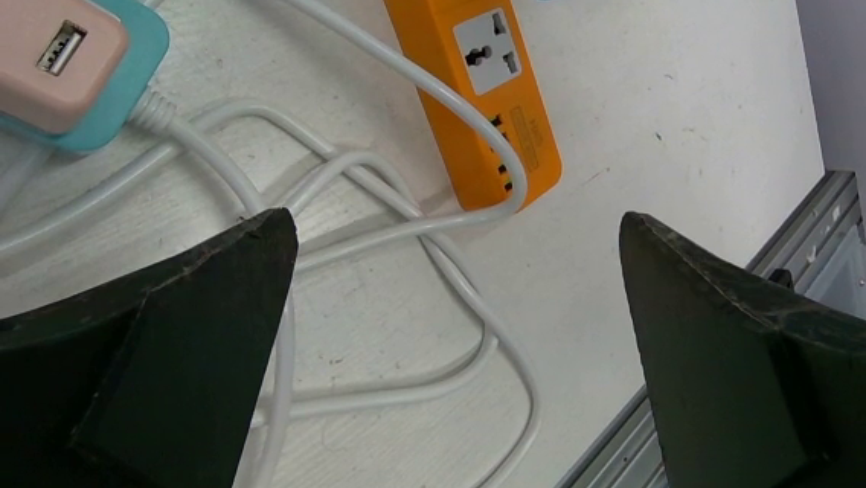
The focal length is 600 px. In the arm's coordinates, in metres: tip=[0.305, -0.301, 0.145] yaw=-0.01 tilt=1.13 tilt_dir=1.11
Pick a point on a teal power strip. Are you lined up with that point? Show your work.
Teal power strip: pixel (99, 125)
Where the gripper would land if it went straight down: (257, 215)
Offset right in the image ≈ -0.063 m
Offset up in the image ≈ 0.027 m
Image right, in the arm's axes = (cos(yaw), sin(yaw)) = (cos(-0.01), sin(-0.01)) = (1.000, -0.010)
Image up, in the arm's axes = (-sin(yaw), cos(yaw)) = (0.010, 1.000)
Move = offset right × image right + offset up × image up = -0.063 × (1.000, -0.010) + 0.027 × (0.010, 1.000) = (-0.063, 0.028) m
Goal = tip + move = (0.305, -0.301) + (-0.063, 0.028) = (0.242, -0.273) m
Length of the move = √((-0.063)² + 0.028²) = 0.069 m
Lined up (within 0.02 m)? 0.069 ≥ 0.02, so no
